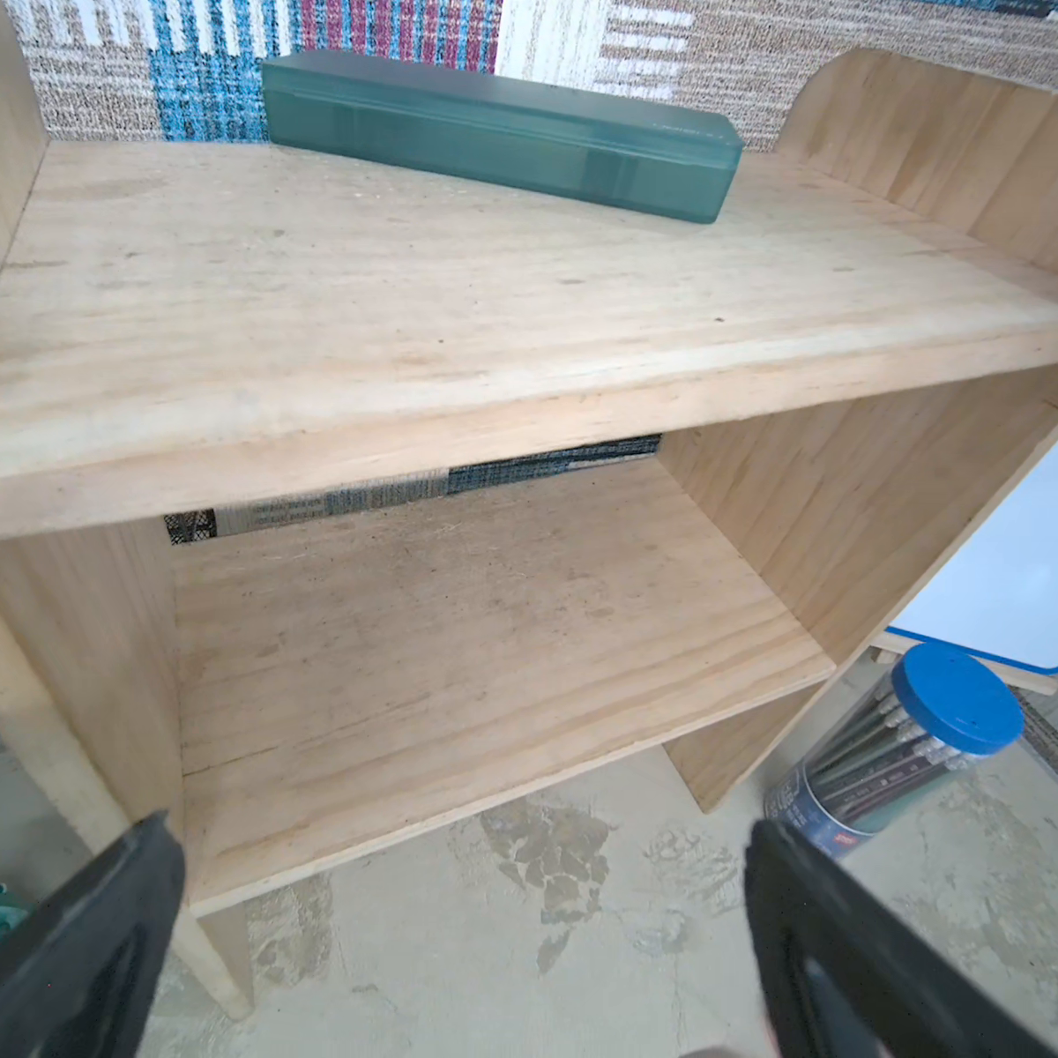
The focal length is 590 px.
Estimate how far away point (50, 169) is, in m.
0.20
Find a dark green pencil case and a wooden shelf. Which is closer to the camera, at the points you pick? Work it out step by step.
Dark green pencil case: at (502, 133), depth ≈ 21.8 cm
Wooden shelf: at (474, 301), depth ≈ 15.5 cm
Compare the depths: 15.5 < 21.8
Closer to the camera: wooden shelf
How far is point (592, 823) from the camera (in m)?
0.49
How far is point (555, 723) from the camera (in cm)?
31.7
